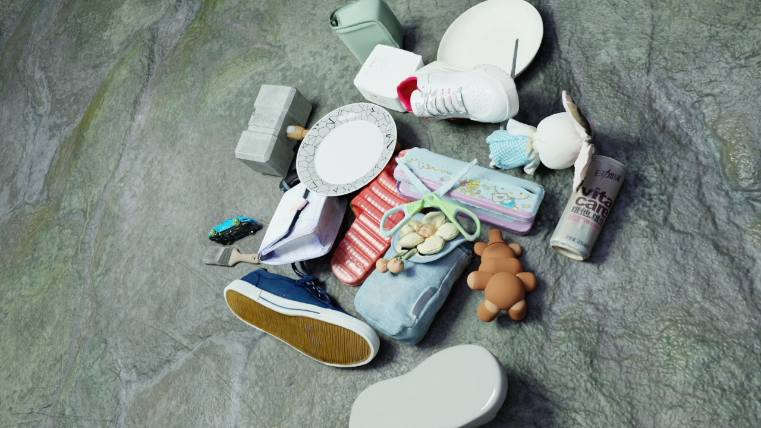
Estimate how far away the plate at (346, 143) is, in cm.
93.4
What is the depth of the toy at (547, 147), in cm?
77.7
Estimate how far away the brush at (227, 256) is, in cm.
105.8
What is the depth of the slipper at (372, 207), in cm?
87.8
